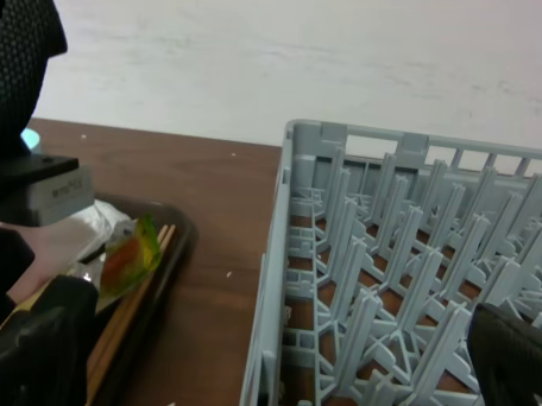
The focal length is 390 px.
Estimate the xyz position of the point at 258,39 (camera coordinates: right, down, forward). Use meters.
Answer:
(-0.017, -0.229, 0.535)

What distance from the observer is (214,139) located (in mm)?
614

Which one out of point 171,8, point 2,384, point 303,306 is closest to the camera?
point 2,384

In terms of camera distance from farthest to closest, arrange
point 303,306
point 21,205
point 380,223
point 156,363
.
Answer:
1. point 380,223
2. point 303,306
3. point 156,363
4. point 21,205

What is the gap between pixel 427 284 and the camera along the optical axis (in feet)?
0.95

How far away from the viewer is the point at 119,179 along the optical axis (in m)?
0.48

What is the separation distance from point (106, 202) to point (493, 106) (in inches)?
21.54

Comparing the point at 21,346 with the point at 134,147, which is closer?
the point at 21,346

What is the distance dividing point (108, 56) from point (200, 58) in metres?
0.14

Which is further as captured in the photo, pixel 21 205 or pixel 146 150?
pixel 146 150

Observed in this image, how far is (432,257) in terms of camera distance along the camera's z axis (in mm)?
281

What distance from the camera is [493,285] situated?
1.014 ft

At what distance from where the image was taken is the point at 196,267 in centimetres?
35.7

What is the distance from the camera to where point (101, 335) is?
27.7 cm

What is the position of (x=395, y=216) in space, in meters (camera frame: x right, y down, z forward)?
(0.129, 0.014, 0.400)

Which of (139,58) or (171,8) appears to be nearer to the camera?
(171,8)

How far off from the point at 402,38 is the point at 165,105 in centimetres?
35.7

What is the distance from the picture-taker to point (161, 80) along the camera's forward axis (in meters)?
0.57

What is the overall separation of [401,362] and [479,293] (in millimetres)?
113

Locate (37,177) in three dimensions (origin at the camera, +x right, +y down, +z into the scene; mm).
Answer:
(-103, -11, 169)

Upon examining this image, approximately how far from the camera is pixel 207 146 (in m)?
0.59

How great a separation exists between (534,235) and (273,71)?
38.6 cm

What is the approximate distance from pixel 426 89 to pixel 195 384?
1.629ft
